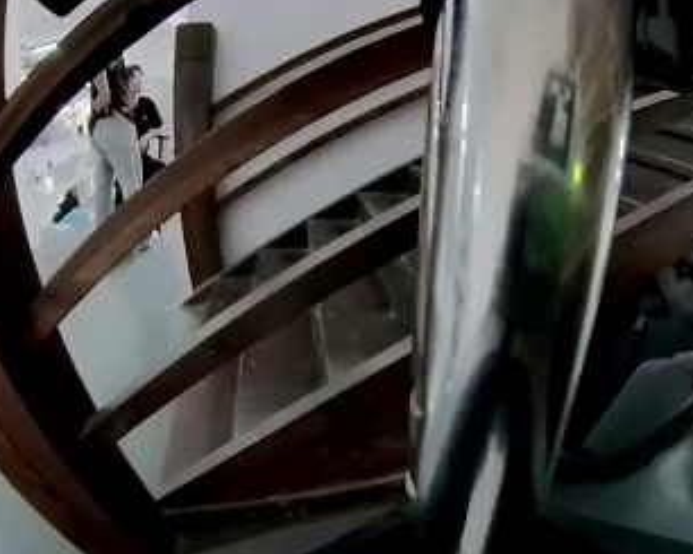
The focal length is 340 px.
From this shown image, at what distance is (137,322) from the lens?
1.80 metres

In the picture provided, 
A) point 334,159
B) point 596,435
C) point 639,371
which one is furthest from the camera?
point 334,159

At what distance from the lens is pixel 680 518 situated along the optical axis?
653 millimetres

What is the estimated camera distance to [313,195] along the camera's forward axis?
177.5 cm

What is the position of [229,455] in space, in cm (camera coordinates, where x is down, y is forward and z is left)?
(38.5, 72.2, 28.0)

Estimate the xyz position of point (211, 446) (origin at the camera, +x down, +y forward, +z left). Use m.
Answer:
(0.441, 0.883, 0.389)

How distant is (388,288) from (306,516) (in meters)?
0.73

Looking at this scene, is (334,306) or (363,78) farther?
(334,306)

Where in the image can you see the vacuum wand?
(512, 256)

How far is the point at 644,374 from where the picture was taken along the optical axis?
2.064 feet

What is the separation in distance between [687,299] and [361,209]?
137.6 cm

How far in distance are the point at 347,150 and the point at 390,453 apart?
1407mm

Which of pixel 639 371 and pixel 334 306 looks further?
pixel 334 306

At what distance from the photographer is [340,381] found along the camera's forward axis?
70.6 cm

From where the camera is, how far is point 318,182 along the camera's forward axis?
1.75m

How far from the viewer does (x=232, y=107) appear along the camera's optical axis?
1575mm

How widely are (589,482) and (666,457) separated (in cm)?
47.7

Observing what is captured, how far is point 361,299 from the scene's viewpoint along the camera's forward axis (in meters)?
1.06
